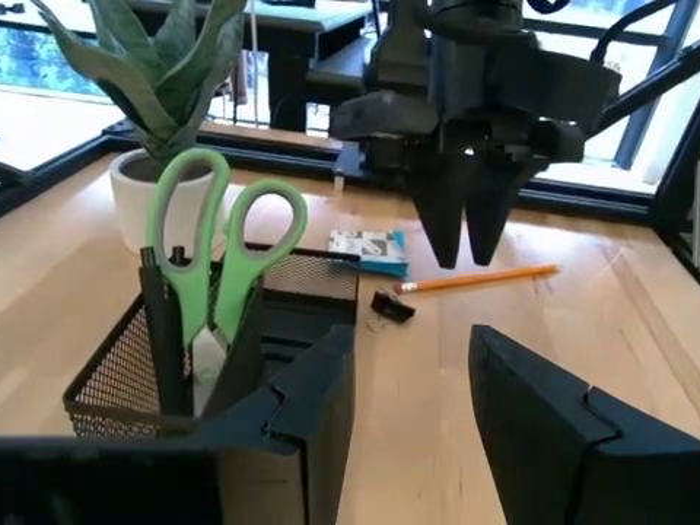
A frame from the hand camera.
Query: Compute the depth of the orange pencil located at (483, 277) in camera coordinates. A rough figure will do. Spell it out.
Result: forty-five centimetres
Query: Range to the spot at pixel (267, 347)? A rough figure will do. Spell it out.
Result: thirty-five centimetres
Query: Please compute the straight-line distance between the orange pencil located at (483, 277) and the spot at pixel (355, 452). A rough figure will do. Spell it out.
Result: twenty-three centimetres
Query: Looking at this photo, what's the depth of the spot at pixel (355, 452)? A rough figure will do. Spell it out.
Result: twenty-nine centimetres
Query: ok so the spot at pixel (486, 184) and the spot at pixel (365, 500), which one is further away from the camera in this shot
Result: the spot at pixel (486, 184)
